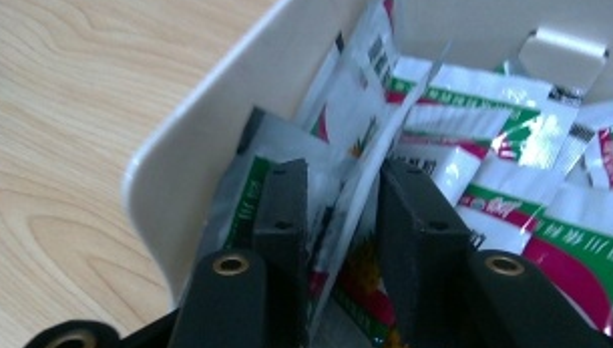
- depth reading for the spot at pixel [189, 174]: 9.0 centimetres.
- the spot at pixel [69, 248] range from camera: 19.2 centimetres.
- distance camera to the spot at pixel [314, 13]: 11.1 centimetres.
